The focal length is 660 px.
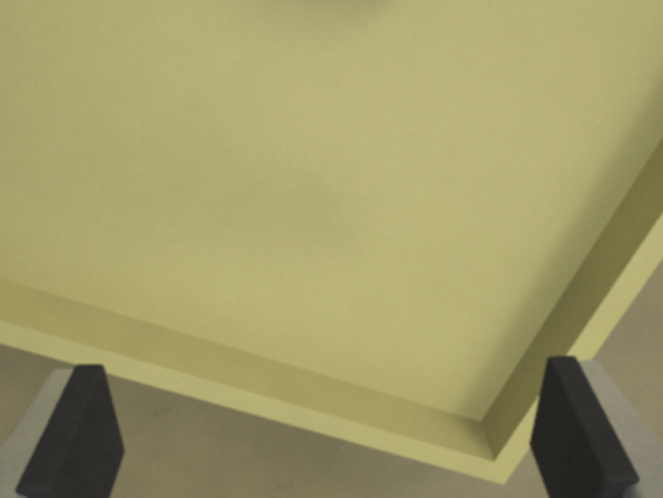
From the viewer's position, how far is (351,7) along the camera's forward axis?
0.17 metres

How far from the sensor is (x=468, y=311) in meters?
0.21

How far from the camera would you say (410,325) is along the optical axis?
0.21 metres

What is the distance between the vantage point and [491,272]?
200 millimetres

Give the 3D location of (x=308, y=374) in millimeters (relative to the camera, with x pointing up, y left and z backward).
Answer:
(-41, 7, -212)

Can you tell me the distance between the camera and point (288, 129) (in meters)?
0.18

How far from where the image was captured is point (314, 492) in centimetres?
24.3

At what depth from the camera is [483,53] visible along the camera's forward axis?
0.17 meters

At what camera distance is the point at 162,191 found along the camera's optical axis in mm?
186

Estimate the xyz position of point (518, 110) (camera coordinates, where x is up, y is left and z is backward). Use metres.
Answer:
(0.037, -0.050, -0.178)
